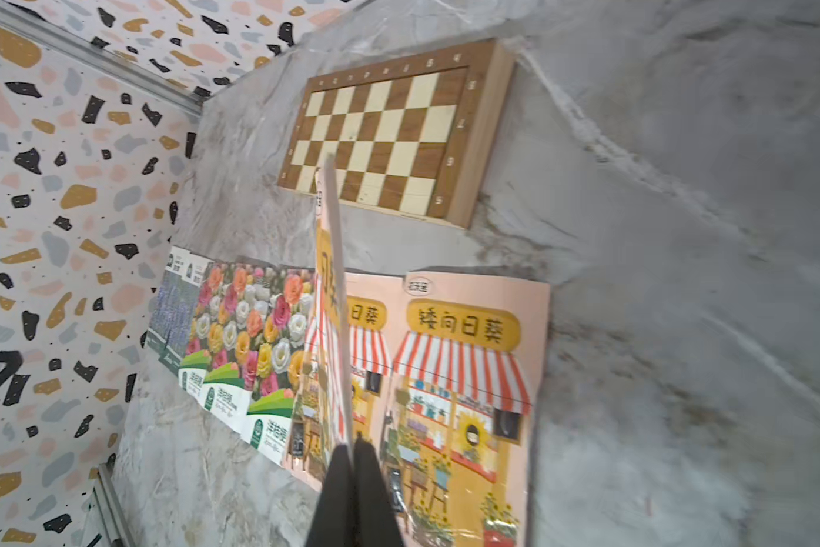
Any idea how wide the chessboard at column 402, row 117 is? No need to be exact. about 12 cm
